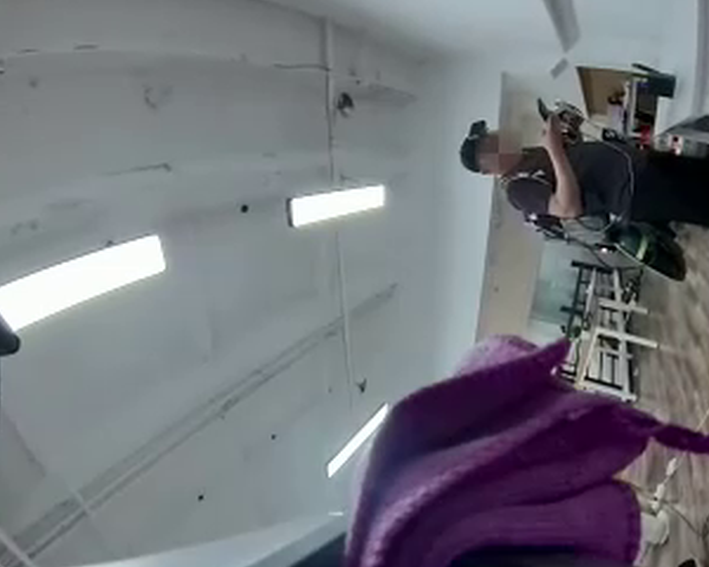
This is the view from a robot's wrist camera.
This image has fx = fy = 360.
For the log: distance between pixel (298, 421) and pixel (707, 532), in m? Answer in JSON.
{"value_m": 3.80}
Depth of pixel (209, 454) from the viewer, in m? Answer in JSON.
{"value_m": 2.93}
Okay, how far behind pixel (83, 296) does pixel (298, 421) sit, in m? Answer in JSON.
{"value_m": 2.47}
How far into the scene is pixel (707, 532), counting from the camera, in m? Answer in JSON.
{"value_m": 0.92}
